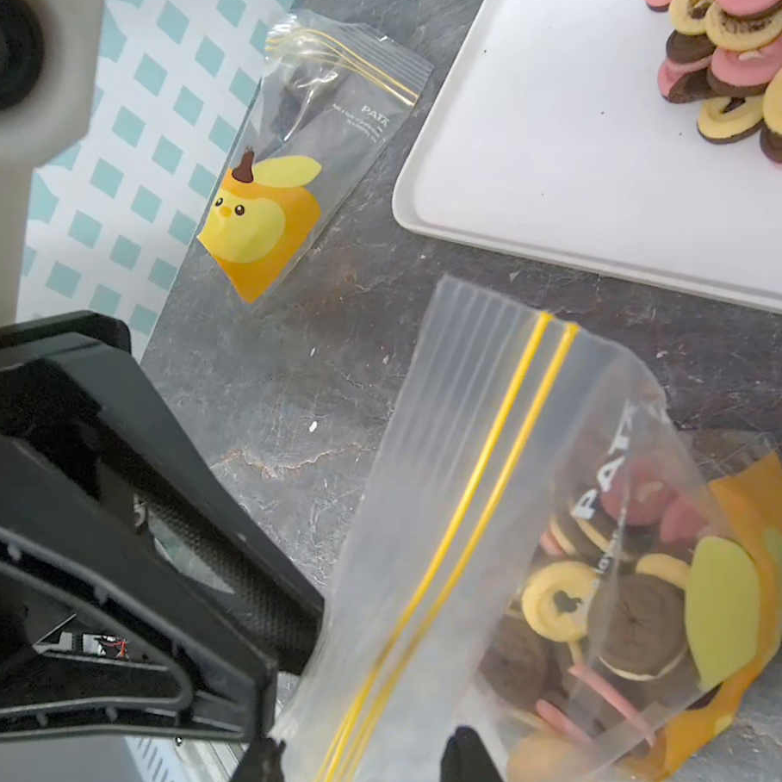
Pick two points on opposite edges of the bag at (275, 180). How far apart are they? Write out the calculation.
Actual size ≈ 21.8 cm
Endpoints: (224, 269), (366, 26)
Size in pixels = √((366 − 224)² + (269 − 26)²) = 281 px
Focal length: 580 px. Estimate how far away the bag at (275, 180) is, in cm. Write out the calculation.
Distance = focal length × actual size ÷ size in pixels = 580 × 21.8 ÷ 281 = 45.0 cm
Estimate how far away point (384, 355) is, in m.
0.385
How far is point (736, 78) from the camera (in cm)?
24.4
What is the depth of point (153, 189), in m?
0.699
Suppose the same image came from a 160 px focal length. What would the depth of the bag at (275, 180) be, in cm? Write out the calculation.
Distance = focal length × actual size ÷ size in pixels = 160 × 21.8 ÷ 281 = 12.4 cm
